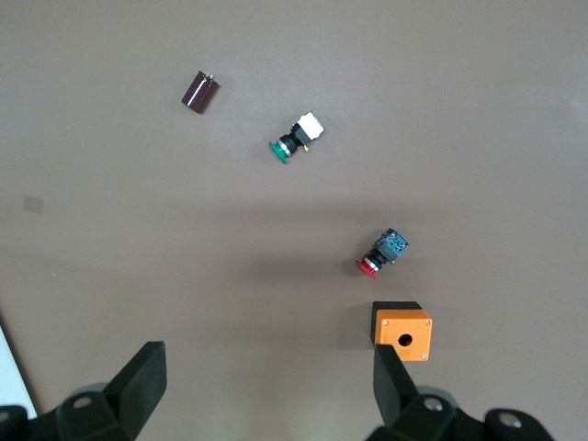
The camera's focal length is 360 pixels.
What is the depth value of the surface at (33, 356)? I need it in mm. Number only.
Answer:
607
What is the depth value of the surface at (378, 337)? I need it in mm. Number only.
Answer:
549
What is the depth value of the surface at (502, 192)? I need it in mm. Number only.
Answer:
555
What is the depth value of the surface at (195, 425)? I need it in mm. Number only.
Answer:
639
What is the depth value of the surface at (452, 125)? I need it in mm. Number only.
Answer:
532
What is the depth value of the surface at (22, 209)? I need it in mm. Number only.
Answer:
553
Tell me how far it is between the surface at (502, 192) and the surface at (195, 425). I need it in mm. Number only.
Answer:
661
Measure how far the surface at (33, 356) and the surface at (378, 337) are from each other. I need it in mm. Number only.
Answer:
586
